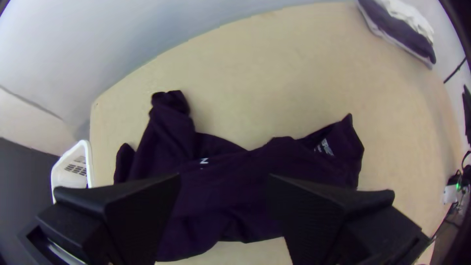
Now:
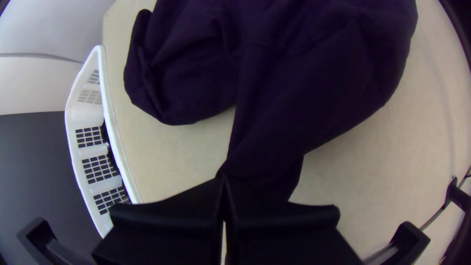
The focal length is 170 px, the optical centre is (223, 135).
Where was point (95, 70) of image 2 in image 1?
[81, 156]
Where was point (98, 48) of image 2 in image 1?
[84, 143]
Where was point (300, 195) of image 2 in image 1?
out of view
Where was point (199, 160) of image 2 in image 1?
out of view
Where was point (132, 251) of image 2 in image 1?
on the gripper
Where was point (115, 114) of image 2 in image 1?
hidden
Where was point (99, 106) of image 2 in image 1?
[83, 176]
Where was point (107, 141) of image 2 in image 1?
hidden
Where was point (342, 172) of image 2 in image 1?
out of view
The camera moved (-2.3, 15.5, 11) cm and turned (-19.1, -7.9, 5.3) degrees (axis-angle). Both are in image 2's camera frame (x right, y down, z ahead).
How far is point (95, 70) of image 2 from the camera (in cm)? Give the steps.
Same point in image 1: (81, 156)
Lens distortion: too large to triangulate
Estimated depth: about 38.2 cm
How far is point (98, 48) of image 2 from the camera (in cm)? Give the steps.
Same point in image 1: (84, 143)
Lens distortion: too large to triangulate
Estimated depth: about 30.4 cm
